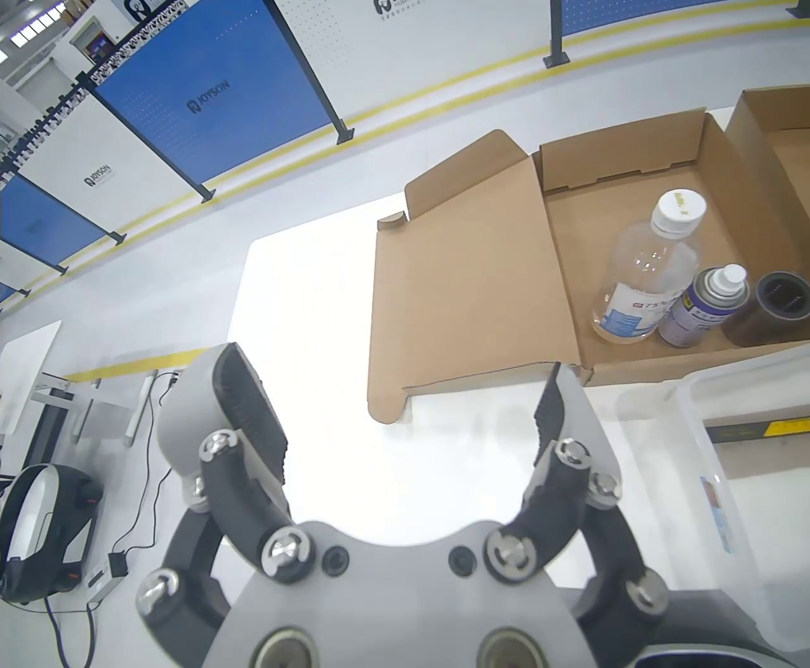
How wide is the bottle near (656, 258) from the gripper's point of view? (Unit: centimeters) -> 6.2 centimeters.
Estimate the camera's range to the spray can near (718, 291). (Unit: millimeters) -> 235 millimeters.
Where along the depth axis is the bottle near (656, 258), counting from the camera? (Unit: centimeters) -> 22.4 centimeters.
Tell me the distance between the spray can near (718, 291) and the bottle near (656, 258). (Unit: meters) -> 0.072 meters.
